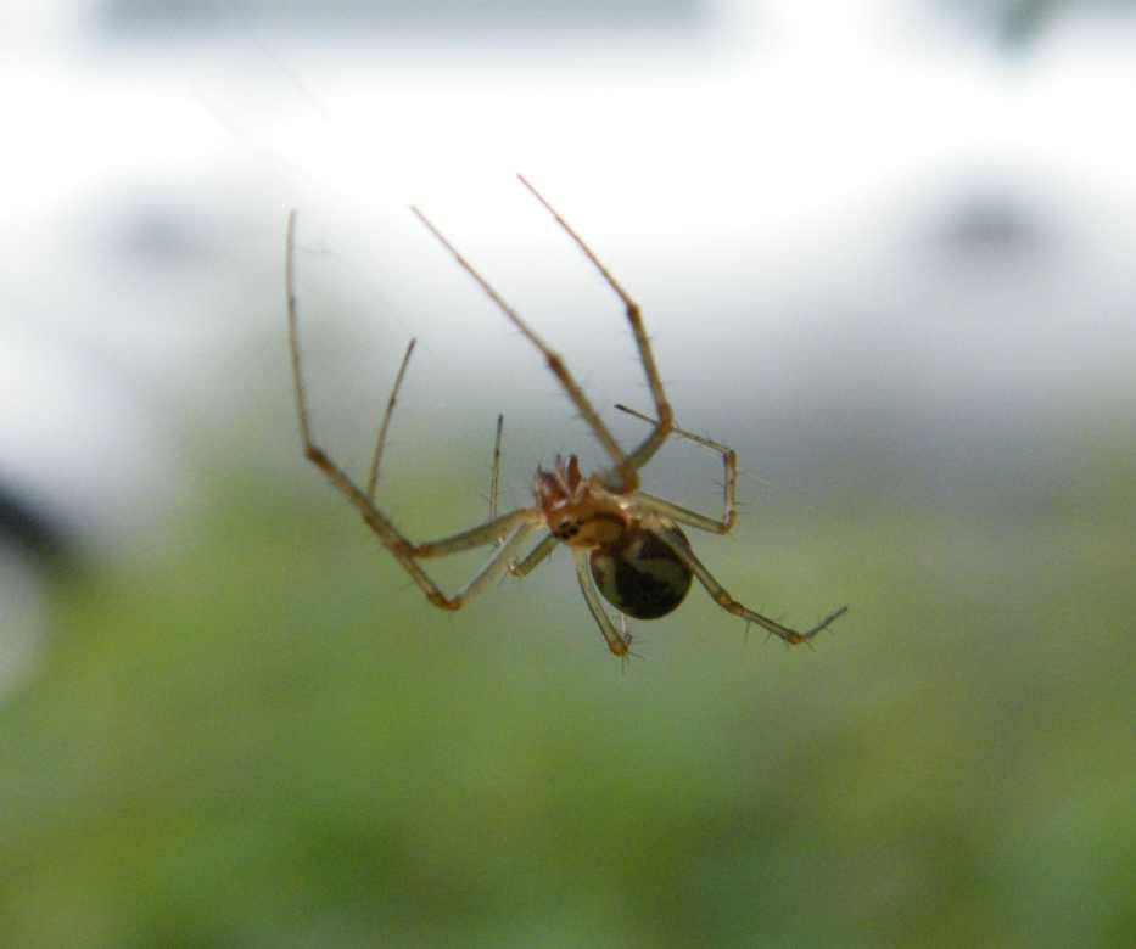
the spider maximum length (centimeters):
2
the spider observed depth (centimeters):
7
